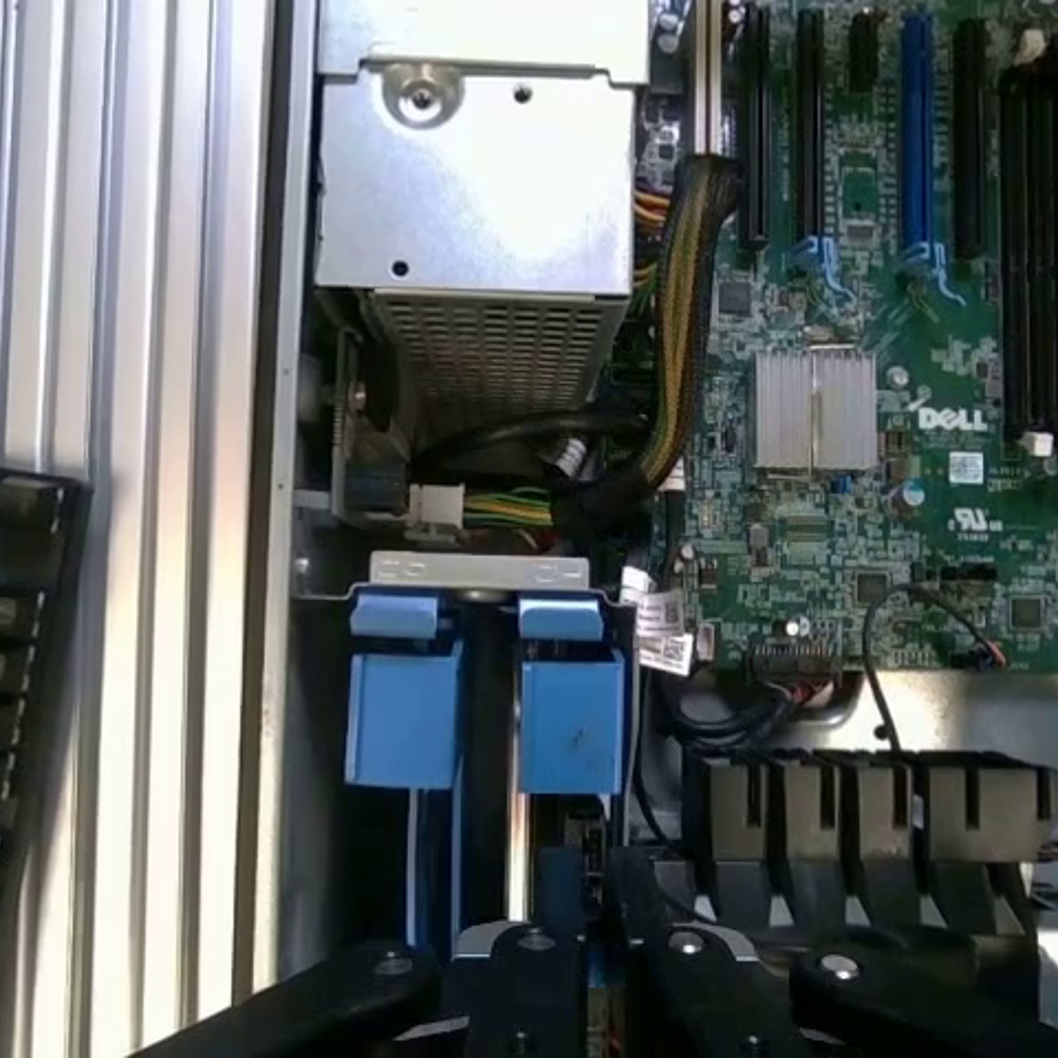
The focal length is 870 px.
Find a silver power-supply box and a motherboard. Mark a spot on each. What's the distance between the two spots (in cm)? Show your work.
Silver power-supply box: pixel (477, 115), depth ≈ 17.0 cm
Motherboard: pixel (944, 406), depth ≈ 31.7 cm
Gap in the image plane ≈ 16.7 cm
Depth gap = 31.7 − 17.0 = 14.7 cm
Distance = √(gap in the image plane² + depth gap²) = √(16.7² + 14.7²) = 22.2 cm
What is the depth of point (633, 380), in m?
0.307
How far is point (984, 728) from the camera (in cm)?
32.4
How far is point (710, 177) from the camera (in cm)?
24.0
